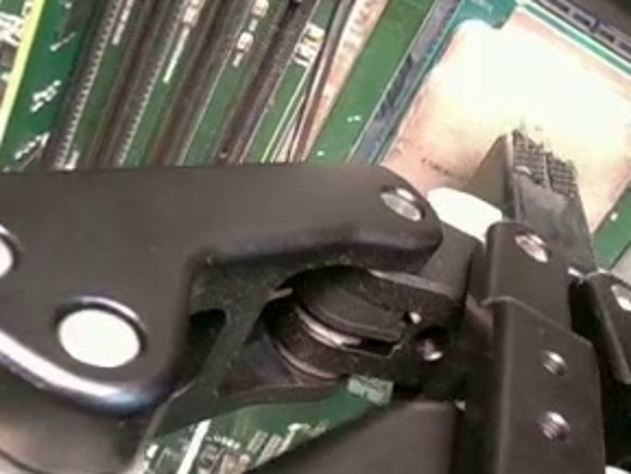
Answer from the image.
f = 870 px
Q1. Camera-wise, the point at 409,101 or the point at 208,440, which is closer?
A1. point at 409,101

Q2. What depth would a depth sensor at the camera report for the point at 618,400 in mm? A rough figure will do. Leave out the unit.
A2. 106

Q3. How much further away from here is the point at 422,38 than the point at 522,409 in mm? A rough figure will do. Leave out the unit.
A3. 76

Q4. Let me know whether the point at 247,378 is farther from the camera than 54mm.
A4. Yes.

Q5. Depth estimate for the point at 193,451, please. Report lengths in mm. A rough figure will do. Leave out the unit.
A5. 218

